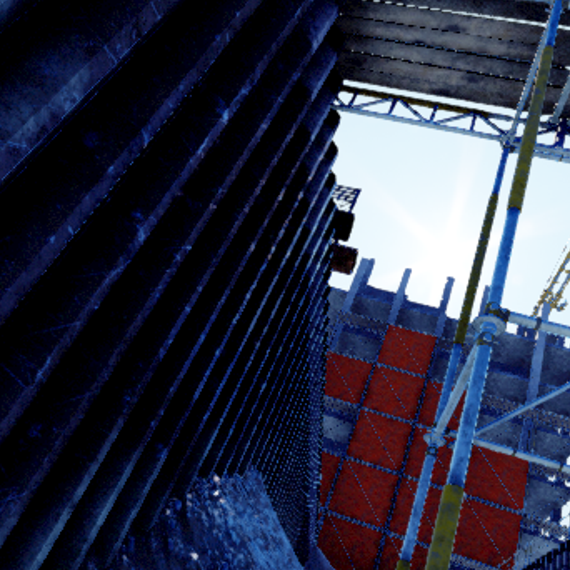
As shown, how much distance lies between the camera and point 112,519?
4080mm

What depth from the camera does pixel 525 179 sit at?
3.68 metres

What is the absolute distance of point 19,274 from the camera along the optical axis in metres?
2.56

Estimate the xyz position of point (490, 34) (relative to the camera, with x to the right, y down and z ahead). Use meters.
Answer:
(2.27, -2.68, 6.38)

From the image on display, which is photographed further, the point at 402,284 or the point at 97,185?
the point at 402,284

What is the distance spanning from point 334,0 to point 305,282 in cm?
363

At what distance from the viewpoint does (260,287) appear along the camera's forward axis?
6349 millimetres

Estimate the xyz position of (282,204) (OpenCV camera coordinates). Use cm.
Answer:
(-2, -88, 648)

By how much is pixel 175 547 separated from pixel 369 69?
6003mm

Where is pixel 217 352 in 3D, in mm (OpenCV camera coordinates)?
(-668, 702, 5267)

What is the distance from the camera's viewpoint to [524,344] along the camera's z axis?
43653 millimetres

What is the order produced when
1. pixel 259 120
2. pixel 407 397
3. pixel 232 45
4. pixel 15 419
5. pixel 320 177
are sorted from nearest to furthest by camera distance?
pixel 15 419 → pixel 232 45 → pixel 259 120 → pixel 320 177 → pixel 407 397

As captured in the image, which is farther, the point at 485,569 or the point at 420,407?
the point at 420,407

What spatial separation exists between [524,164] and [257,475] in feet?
20.5

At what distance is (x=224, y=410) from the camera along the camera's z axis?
5.90 metres

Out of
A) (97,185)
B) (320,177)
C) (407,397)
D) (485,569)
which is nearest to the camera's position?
(97,185)

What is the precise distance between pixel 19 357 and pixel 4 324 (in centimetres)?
18

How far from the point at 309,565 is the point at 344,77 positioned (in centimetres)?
2037

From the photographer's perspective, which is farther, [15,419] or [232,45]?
[232,45]

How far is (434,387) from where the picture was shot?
3805 cm

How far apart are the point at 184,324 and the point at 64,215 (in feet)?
6.64

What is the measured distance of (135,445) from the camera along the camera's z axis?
4054 millimetres

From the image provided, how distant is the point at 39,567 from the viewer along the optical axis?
3.11m
